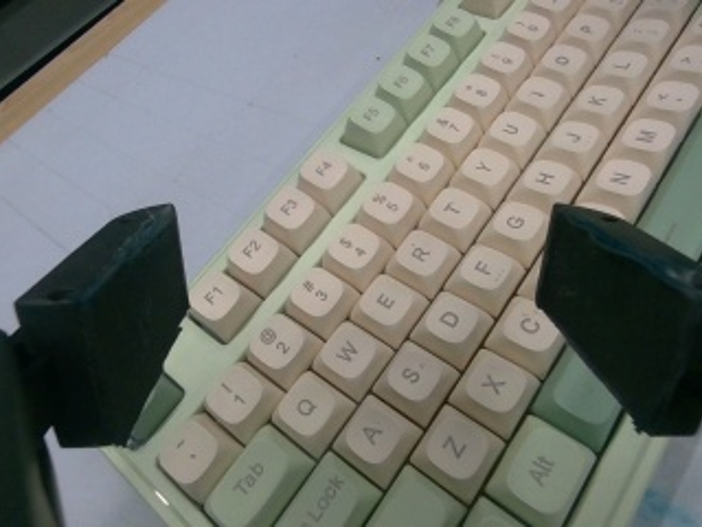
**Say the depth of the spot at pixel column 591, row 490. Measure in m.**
0.113 meters or so.

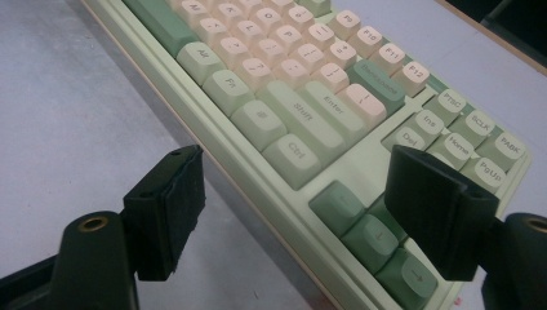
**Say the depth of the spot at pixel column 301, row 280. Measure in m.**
0.123 meters or so.

